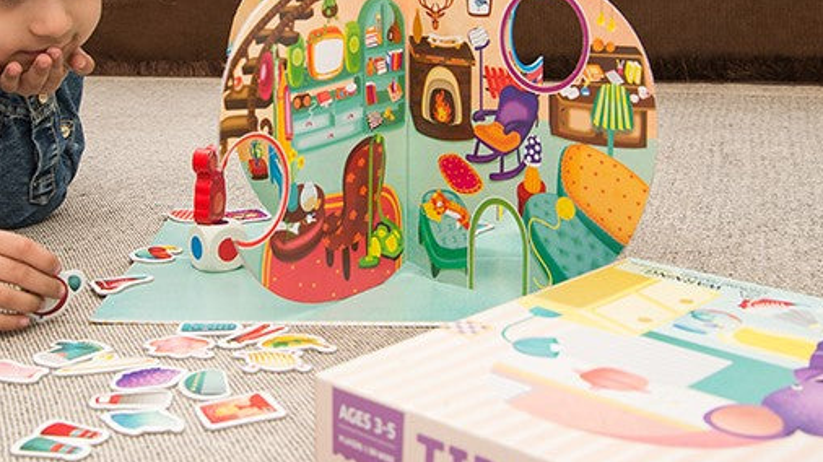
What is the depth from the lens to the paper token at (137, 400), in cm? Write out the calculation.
Opposite edges: (89, 402), (172, 399)
Physical span across the view ~ 5.5 cm
Span in pixels = sqrt((172 - 89)**2 + (402 - 399)**2) = 83 px
Focal length ~ 1260 px
Depth = focal length * physical span / span in pixels = 1260 * 5.5 / 83 = 83.5 cm
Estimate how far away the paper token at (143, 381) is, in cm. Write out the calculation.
Opposite edges: (112, 382), (182, 376)
Physical span across the view ~ 4.9 cm
Span in pixels = sqrt((182 - 112)**2 + (382 - 376)**2) = 70 px
Depth = focal length * physical span / span in pixels = 1260 * 4.9 / 70 = 88.2 cm
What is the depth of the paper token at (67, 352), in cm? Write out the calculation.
Opposite edges: (35, 364), (108, 345)
Physical span across the view ~ 5.5 cm
Span in pixels = sqrt((108 - 35)**2 + (364 - 345)**2) = 75 px
Depth = focal length * physical span / span in pixels = 1260 * 5.5 / 75 = 92.4 cm
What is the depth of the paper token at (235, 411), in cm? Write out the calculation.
Opposite edges: (198, 419), (279, 404)
Physical span across the view ~ 5.3 cm
Span in pixels = sqrt((279 - 198)**2 + (419 - 404)**2) = 82 px
Depth = focal length * physical span / span in pixels = 1260 * 5.3 / 82 = 81.4 cm
